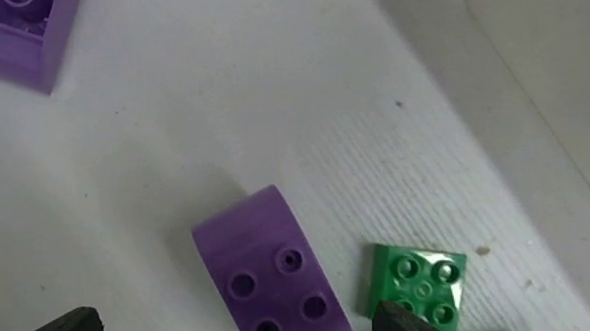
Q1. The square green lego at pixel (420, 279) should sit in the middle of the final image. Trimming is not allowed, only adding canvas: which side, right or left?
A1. right

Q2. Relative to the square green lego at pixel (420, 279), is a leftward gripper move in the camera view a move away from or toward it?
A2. away from

